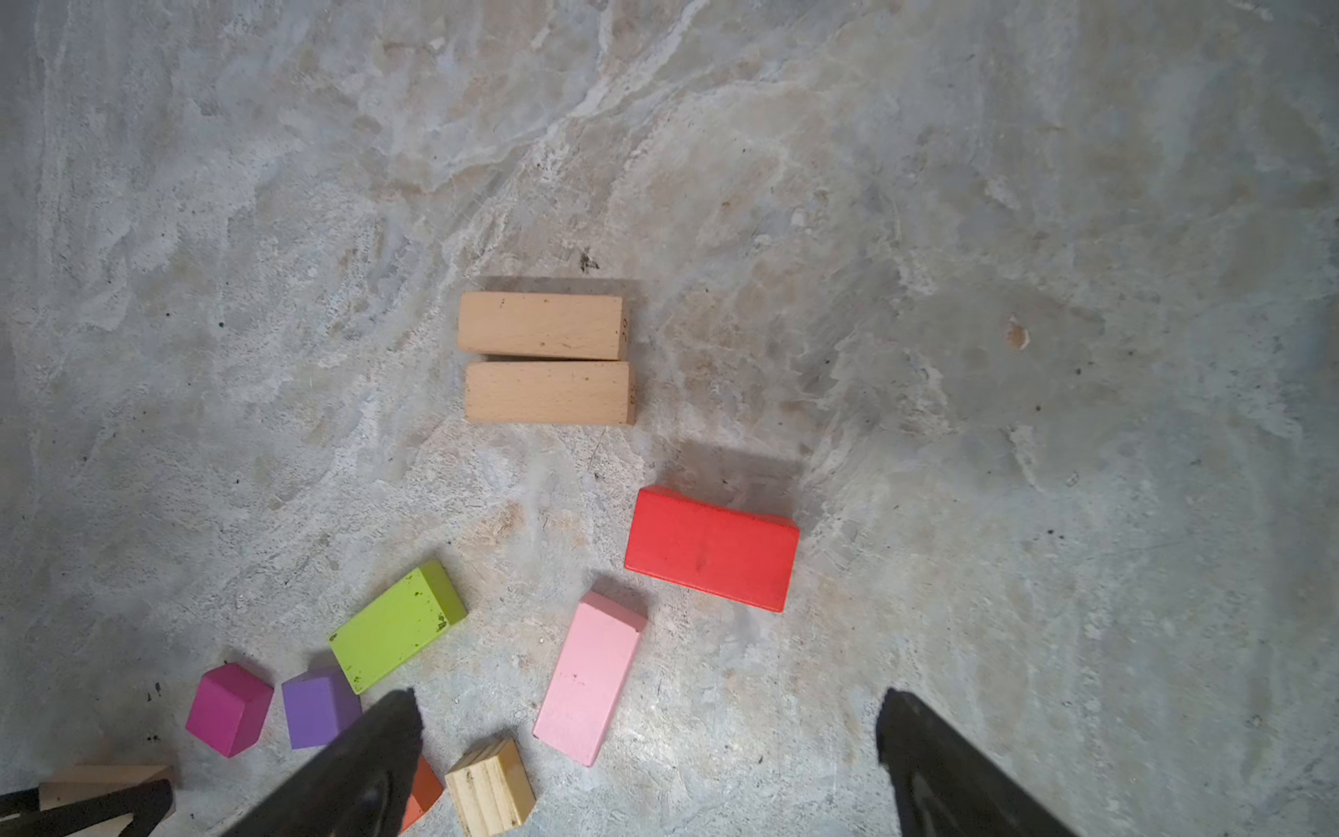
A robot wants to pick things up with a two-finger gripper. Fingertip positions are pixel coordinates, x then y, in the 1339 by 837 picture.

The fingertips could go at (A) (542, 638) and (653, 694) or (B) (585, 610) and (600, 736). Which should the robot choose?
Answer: A

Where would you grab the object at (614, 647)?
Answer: [[543, 645], [646, 702]]

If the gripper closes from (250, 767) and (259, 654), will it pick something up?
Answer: Yes

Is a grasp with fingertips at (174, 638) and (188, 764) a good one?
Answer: No

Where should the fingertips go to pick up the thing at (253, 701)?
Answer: [[195, 664], [289, 747]]

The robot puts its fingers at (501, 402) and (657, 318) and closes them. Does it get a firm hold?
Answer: No

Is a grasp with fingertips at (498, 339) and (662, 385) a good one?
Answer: No

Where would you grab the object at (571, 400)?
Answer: [[550, 449], [552, 275]]

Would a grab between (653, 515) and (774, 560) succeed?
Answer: No

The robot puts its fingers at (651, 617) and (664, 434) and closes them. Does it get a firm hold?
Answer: Yes

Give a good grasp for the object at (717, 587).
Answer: [[699, 603], [725, 472]]

